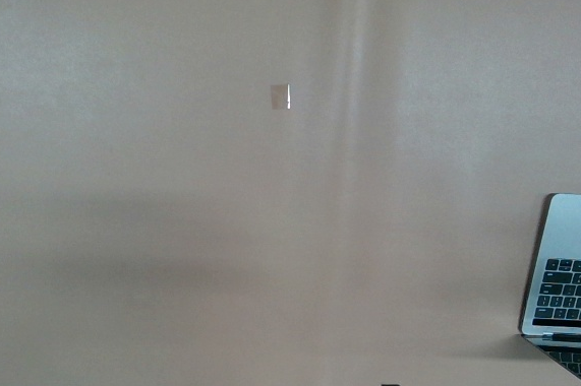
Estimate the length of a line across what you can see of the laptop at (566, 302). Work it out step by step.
Real size: about 22.9 cm
Opposite edges: (566, 194), (566, 369)
Size in the image = 369 - 194 = 175 px
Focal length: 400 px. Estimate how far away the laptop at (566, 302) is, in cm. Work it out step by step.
Depth = focal length * real size / size in the image = 400 * 22.9 / 175 = 52.3 cm
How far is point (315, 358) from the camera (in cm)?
59.5
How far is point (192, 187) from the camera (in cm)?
53.0
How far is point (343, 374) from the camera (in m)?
0.60
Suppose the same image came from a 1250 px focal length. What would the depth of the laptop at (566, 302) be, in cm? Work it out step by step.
Depth = focal length * real size / size in the image = 1250 * 22.9 / 175 = 163.6 cm
